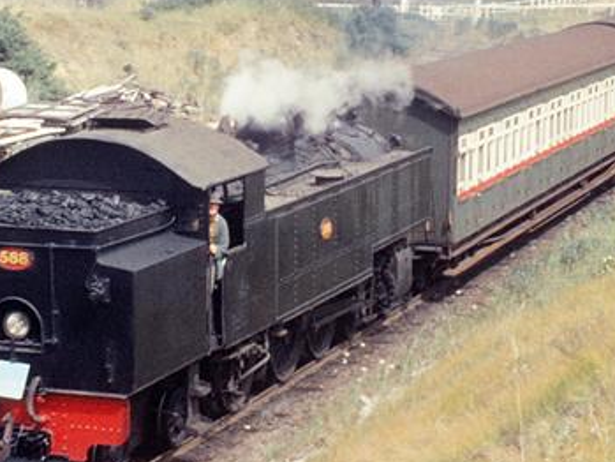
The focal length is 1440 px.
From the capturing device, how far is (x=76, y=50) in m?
45.6

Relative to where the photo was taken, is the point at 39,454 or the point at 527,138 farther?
the point at 527,138

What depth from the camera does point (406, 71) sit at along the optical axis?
19.1 metres

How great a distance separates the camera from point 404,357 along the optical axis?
652 inches

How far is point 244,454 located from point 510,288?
700cm

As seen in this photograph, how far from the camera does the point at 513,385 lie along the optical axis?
1201 cm

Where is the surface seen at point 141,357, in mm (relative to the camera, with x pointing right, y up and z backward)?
(-1317, -1003, -11495)

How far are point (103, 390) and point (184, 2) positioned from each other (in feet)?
134

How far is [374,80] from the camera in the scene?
61.1 feet

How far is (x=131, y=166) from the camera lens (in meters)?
12.5

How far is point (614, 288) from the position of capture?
1517 centimetres

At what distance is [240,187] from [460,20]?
44.0m

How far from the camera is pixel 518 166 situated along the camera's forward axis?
2188 cm

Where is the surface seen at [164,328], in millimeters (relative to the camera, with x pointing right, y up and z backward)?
(-1171, -804, -11868)

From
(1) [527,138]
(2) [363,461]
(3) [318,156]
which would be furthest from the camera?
(1) [527,138]

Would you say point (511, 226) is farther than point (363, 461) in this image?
Yes

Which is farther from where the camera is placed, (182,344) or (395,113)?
(395,113)

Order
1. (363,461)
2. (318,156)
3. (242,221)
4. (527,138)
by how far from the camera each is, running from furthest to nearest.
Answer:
(527,138)
(318,156)
(242,221)
(363,461)

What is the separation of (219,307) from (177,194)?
47.0 inches

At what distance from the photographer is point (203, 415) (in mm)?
14425

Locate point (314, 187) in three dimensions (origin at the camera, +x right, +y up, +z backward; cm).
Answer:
(8, 46, -1524)

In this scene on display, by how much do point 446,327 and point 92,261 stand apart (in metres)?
7.32

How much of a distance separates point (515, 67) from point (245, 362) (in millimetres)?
10221
